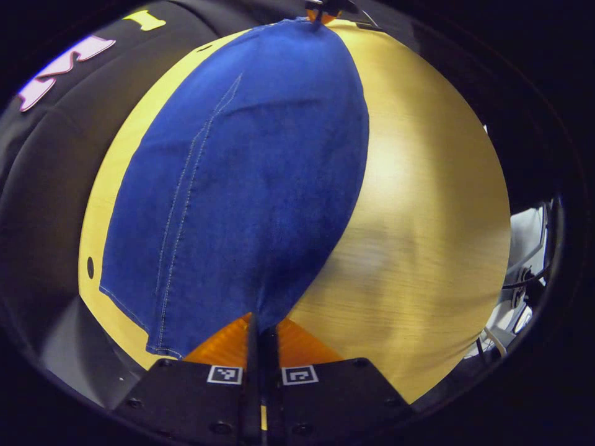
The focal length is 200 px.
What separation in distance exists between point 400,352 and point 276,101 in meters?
0.303

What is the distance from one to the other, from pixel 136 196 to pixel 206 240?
0.495 ft

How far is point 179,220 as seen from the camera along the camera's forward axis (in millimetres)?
179

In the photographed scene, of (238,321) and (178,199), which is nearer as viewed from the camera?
(238,321)

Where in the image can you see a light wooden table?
(426, 235)

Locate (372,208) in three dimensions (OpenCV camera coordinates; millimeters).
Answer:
(59, -13, 147)

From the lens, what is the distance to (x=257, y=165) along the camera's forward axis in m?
0.173

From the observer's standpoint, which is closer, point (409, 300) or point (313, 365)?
point (313, 365)

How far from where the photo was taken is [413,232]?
5.36 inches

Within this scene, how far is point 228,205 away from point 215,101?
0.184 m

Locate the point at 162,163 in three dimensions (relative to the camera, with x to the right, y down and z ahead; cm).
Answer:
(-17.2, -9.1, 20.4)

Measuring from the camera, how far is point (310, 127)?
0.553 ft

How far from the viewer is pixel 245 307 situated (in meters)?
0.147

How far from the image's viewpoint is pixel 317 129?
0.167 meters

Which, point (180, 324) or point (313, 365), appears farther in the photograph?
point (180, 324)

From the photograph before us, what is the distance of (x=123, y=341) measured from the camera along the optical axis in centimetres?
16.4

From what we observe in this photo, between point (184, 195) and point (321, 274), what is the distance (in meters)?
0.163

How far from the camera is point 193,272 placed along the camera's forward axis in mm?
163
